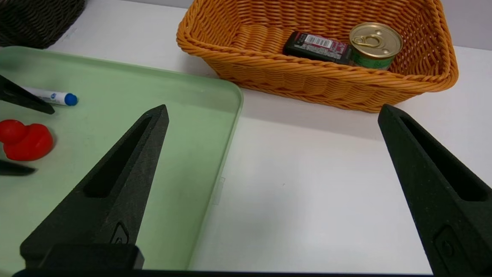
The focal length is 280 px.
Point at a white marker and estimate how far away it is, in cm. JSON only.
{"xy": [54, 97], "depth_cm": 34.1}
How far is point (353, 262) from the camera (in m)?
0.249
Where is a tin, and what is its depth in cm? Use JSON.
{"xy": [376, 41], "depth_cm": 35.4}
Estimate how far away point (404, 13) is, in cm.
36.8
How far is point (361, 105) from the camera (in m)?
0.333
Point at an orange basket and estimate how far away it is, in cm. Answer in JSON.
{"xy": [255, 4], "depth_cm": 41.9}
